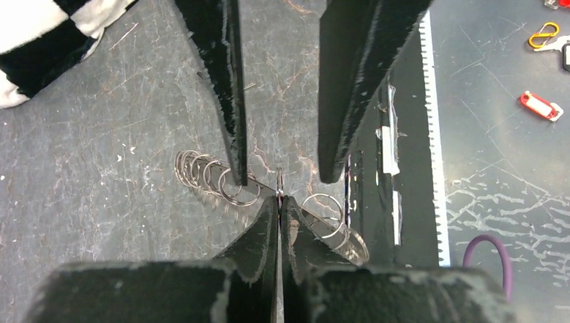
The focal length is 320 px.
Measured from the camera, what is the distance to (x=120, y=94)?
1.730 feet

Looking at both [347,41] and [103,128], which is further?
[103,128]

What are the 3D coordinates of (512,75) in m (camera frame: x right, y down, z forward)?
(0.330, -0.125, 0.456)

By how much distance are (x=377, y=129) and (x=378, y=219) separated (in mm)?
129

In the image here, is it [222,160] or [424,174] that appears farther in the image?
[222,160]

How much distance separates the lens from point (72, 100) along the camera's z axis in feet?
1.757

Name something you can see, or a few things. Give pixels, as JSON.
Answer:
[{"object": "keyring", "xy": [214, 176]}]

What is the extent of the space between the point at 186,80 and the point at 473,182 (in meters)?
0.455

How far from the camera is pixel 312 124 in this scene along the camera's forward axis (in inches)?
18.61

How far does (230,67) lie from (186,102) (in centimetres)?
45.3

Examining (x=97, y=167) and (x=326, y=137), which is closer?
(x=326, y=137)

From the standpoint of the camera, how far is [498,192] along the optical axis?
0.412m

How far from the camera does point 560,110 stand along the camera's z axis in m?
0.429

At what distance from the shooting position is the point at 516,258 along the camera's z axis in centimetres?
38.7

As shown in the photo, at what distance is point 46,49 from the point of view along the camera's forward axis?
50.1 cm

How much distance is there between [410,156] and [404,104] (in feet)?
0.260

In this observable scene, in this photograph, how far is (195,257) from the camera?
437mm

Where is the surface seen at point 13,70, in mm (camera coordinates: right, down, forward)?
(-431, -144, 498)
